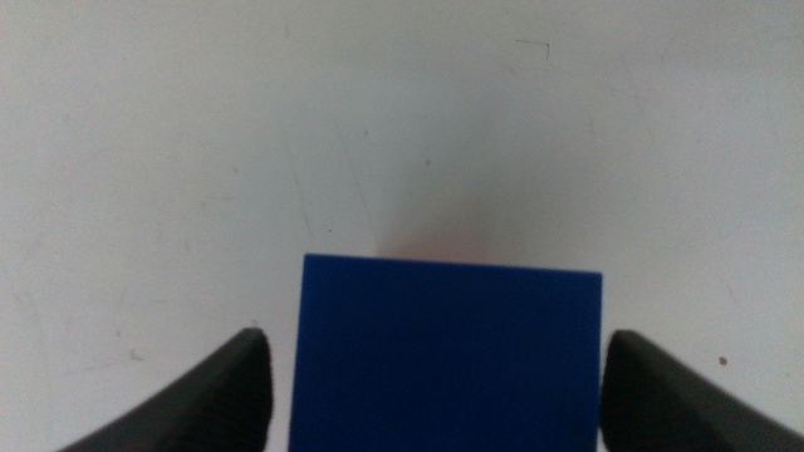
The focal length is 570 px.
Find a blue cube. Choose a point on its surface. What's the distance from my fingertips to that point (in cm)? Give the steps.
Where the fingertips would meet: pixel (428, 382), depth ≈ 11.9 cm
Blue cube: pixel (446, 358), depth ≈ 11.0 cm
Forward = object depth − fingertip depth = 11.0 − 11.9 = -0.9 cm
Right of the fingertips ≈ 0.3 cm
Down from the fingertips ≈ -0.7 cm
Straight-line distance = √(forward² + right² + down²) = √((-0.9)² + 0.3² + (-0.7)²) = 1.2 cm
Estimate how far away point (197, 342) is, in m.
0.232
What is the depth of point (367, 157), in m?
0.243
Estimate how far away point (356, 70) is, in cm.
24.8
